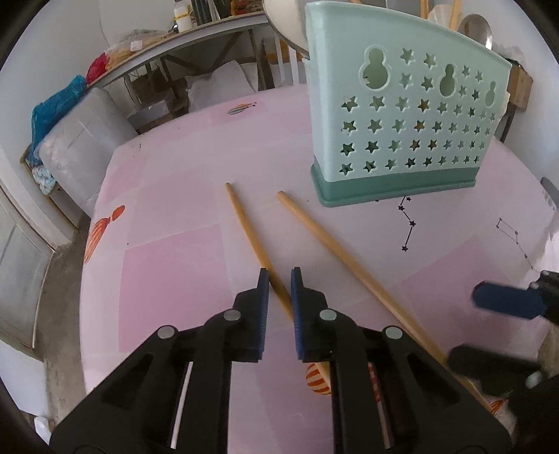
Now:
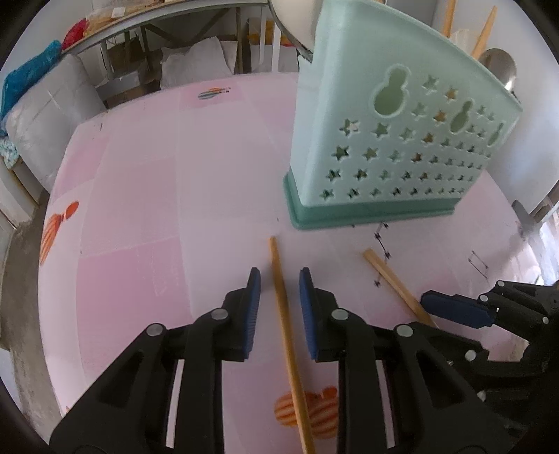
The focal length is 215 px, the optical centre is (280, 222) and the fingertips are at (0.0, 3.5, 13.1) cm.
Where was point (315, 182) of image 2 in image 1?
[333, 158]
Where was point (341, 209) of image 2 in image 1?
[362, 184]
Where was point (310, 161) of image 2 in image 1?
[325, 139]
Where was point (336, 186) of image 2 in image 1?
[353, 160]
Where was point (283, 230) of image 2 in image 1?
[313, 209]
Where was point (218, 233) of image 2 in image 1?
[254, 219]
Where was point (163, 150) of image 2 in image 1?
[200, 159]
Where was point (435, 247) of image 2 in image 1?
[460, 214]
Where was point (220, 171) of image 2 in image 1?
[253, 170]
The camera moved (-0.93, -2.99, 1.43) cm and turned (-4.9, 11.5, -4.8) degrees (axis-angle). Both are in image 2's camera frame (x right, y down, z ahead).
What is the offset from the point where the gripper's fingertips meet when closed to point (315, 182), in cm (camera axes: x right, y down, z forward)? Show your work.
Same point in image 1: (333, 158)
Lens distortion: small
Without the rotation = (333, 158) rotated by (4.9, -11.5, 4.8) degrees = (296, 143)
Disparity in y = 143 − 182 = -39 px
Pixels from centre = 143 − 222 = -79 px
Depth = (focal length × move down − pixels from centre × move ahead) ÷ disparity = (215 × (-2.99) − (-79) × 1.43) ÷ (-39) = (-642.85 − (-112.97)) ÷ (-39) = -529.88 ÷ (-39) = 13.6 cm
Right of the camera = (x − centre x) × depth ÷ focal length = (315 − 280) × 13.6 ÷ 215 = 2.2 cm
Down from the camera = (y − centre y) × depth ÷ focal length = (182 − 222) × 13.6 ÷ 215 = -2.5 cm
From the fingertips = (right, down, depth) − fingertips = (2.2, -2.5, 13.6) − (0.0, 3.5, 13.1) = (2.2, -6.0, 0.5) cm
Between the fingers? no
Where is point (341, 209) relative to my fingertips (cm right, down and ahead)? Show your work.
Same point in image 1: (362, 184)
Lens distortion: small
Without the rotation = (362, 184) rotated by (4.9, -11.5, 4.8) degrees = (320, 172)
Disparity in y = 172 − 209 = -37 px
Pixels from centre = 172 − 222 = -50 px
Depth = (focal length × move down − pixels from centre × move ahead) ÷ disparity = (215 × (-2.99) − (-50) × 1.43) ÷ (-37) = (-642.85 − (-71.5)) ÷ (-37) = -571.35 ÷ (-37) = 15.4 cm
Right of the camera = (x − centre x) × depth ÷ focal length = (341 − 280) × 15.4 ÷ 215 = 4.4 cm
Down from the camera = (y − centre y) × depth ÷ focal length = (209 − 222) × 15.4 ÷ 215 = -0.9 cm
From the fingertips = (right, down, depth) − fingertips = (4.4, -0.9, 15.4) − (0.0, 3.5, 13.1) = (4.4, -4.4, 2.3) cm
Between the fingers? no
